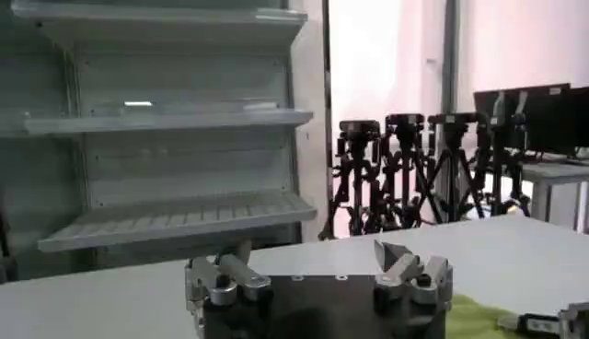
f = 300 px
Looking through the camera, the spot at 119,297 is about 48.6cm away.
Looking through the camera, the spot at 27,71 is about 112.7cm away.
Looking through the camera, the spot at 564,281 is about 48.4cm away.
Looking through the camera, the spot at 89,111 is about 126.5cm away.
